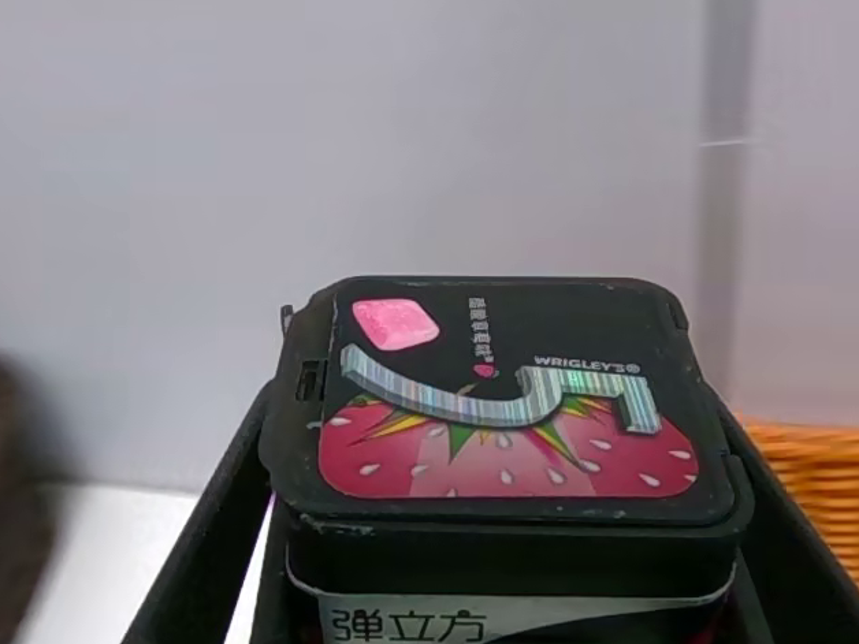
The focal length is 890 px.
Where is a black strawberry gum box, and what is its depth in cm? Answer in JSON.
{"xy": [510, 484], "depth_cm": 8.2}
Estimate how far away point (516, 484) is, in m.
0.082
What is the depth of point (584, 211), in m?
0.269
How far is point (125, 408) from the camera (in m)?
0.431
